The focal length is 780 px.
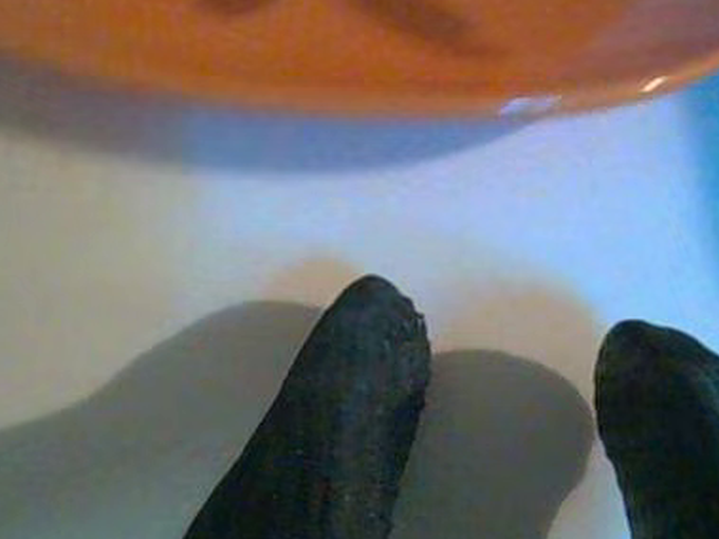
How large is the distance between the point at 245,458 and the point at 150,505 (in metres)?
0.029

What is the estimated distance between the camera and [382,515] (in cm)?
7.4

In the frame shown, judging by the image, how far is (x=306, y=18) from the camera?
0.401 feet

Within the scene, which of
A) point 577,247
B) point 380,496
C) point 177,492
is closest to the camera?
point 380,496

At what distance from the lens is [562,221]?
0.121 meters

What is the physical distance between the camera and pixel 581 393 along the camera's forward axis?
0.106m

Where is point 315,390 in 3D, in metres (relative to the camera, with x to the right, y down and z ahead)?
(-0.004, 0.012, 0.076)

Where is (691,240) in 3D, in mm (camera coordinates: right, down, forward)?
(55, -5, 123)

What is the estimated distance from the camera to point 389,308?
0.311 feet

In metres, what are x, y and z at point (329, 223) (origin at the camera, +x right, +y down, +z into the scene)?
(-0.004, -0.007, 0.114)

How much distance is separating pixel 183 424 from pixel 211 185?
0.116ft

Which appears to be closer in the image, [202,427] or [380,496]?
[380,496]

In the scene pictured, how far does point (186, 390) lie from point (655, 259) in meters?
0.074

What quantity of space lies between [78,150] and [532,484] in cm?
7.8

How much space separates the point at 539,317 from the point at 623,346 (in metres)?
0.025

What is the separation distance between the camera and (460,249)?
0.379 ft

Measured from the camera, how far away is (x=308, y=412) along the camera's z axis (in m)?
0.073

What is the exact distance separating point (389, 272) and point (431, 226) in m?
0.010

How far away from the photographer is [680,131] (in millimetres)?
133

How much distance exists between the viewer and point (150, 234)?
0.110 m

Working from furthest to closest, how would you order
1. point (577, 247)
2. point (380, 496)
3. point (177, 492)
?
point (577, 247), point (177, 492), point (380, 496)

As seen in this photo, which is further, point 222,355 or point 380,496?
point 222,355
